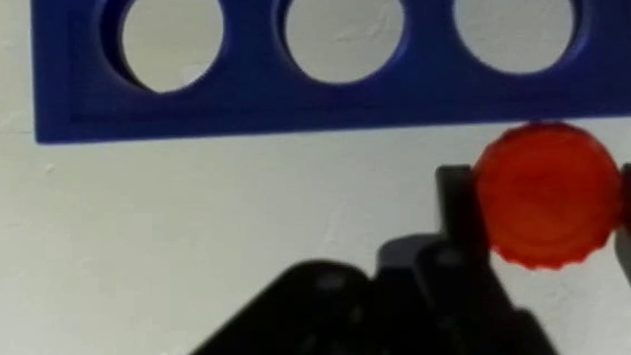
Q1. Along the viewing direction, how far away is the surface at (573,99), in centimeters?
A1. It's roughly 15.0 cm from the lens.

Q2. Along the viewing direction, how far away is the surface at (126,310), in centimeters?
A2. It's roughly 30.2 cm from the lens.

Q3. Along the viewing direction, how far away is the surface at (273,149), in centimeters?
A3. It's roughly 30.1 cm from the lens.

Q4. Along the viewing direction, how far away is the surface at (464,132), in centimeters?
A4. It's roughly 30.3 cm from the lens.

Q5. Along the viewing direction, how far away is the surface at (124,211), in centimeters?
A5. It's roughly 30.1 cm from the lens.

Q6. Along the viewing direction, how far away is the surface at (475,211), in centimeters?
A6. It's roughly 14.4 cm from the lens.

